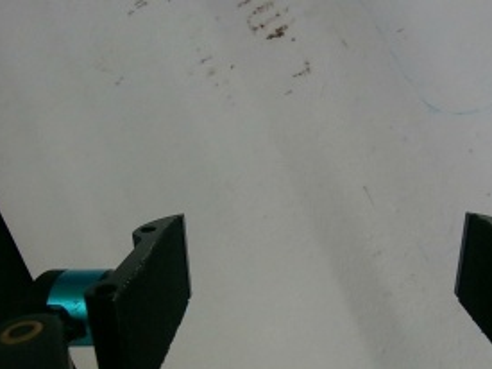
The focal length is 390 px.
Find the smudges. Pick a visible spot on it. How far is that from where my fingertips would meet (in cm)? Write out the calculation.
Where the fingertips would meet: at (312, 237), depth ~ 11.2 cm
Smudges: at (265, 22), depth ~ 27.5 cm
Forward = object depth - fingertip depth = 27.5 - 11.2 = 16.3 cm
Right of the fingertips ~ -2.0 cm
Down from the fingertips ~ -14.3 cm
Distance = sqrt(forward**2 + right**2 + down**2) = sqrt(16.3**2 + (-2.0)**2 + (-14.3)**2) = 21.8 cm
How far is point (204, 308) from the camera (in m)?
0.267
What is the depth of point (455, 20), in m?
0.267
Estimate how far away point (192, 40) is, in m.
0.278
